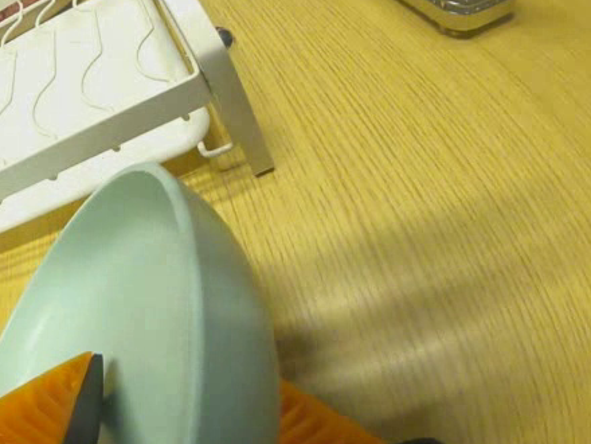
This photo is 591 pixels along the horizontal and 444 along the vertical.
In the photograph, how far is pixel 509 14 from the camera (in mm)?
244

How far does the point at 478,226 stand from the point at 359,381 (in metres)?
0.09

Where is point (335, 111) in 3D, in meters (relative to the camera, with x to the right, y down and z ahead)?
(0.024, -0.067, 0.232)

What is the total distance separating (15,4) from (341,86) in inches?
14.21

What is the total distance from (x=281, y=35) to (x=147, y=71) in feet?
0.32

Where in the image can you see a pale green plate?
(159, 330)

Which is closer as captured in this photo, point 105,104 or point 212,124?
point 212,124

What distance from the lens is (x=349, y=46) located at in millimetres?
256

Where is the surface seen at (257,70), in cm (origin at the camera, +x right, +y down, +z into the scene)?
(-2.0, -10.8, 26.1)

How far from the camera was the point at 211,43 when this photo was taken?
0.450ft

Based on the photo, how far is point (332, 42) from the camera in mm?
261

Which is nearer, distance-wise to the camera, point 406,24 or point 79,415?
point 79,415

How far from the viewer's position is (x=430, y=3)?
23.1cm

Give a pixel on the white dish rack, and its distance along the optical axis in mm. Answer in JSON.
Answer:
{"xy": [10, 115], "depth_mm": 278}

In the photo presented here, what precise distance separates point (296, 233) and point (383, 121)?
0.08 metres

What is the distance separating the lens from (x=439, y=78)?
230 mm

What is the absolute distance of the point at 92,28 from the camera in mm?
312

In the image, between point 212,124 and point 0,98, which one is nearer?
point 212,124

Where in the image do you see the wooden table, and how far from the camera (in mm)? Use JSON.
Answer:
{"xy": [493, 195], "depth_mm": 190}

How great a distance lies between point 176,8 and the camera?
0.14m
